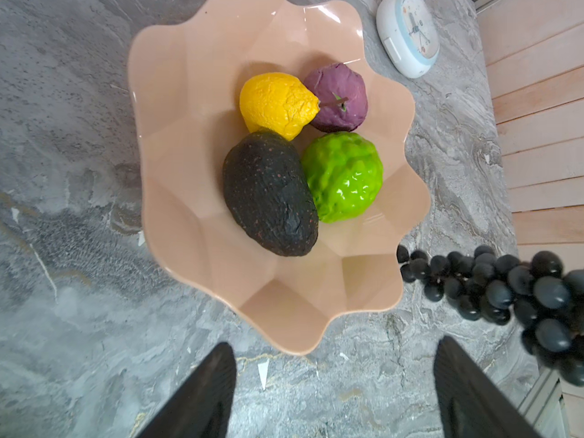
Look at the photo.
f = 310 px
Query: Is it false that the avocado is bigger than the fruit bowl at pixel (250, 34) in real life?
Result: yes
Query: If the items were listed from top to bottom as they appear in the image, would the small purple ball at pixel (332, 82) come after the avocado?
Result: no
